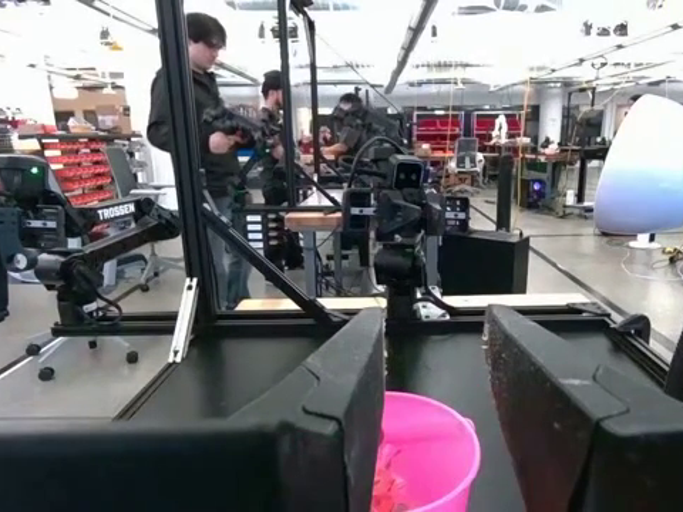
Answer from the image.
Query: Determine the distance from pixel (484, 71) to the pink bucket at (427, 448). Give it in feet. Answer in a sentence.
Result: A straight line from pixel (484, 71) to the pink bucket at (427, 448) would be 18.3 feet long.
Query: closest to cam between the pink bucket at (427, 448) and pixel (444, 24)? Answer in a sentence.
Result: Comparing the pink bucket at (427, 448) and pixel (444, 24), the smaller distance from the camera belongs to the pink bucket at (427, 448).
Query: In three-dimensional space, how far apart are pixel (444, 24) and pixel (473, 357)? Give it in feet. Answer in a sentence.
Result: The distance from pixel (444, 24) to pixel (473, 357) is 17.0 feet.
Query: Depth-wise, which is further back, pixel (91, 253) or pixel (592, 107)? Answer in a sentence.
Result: Of pixel (91, 253) and pixel (592, 107), the one sitting further away is pixel (592, 107).
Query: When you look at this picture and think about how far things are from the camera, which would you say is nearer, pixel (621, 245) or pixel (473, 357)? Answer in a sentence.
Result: From the camera's viewpoint, the closer of pixel (621, 245) and pixel (473, 357) is pixel (473, 357).
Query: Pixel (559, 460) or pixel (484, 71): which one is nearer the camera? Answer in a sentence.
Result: Of pixel (559, 460) and pixel (484, 71), the one in front from the camera's view is pixel (559, 460).
